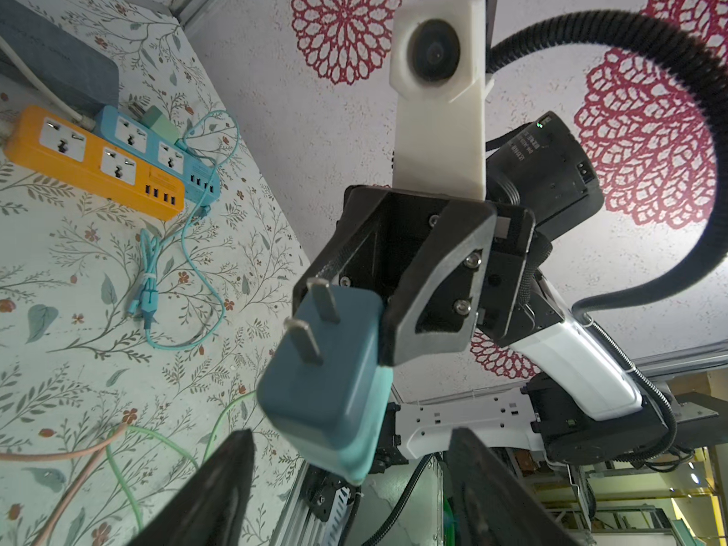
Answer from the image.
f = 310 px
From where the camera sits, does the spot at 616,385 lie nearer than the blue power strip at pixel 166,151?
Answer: Yes.
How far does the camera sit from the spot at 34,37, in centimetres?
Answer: 30.2 cm.
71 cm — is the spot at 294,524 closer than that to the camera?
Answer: Yes.
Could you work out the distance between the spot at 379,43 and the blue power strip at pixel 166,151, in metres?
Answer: 0.415 m.
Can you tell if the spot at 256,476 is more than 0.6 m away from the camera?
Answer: No.
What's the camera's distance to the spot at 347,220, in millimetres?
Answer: 134 mm.
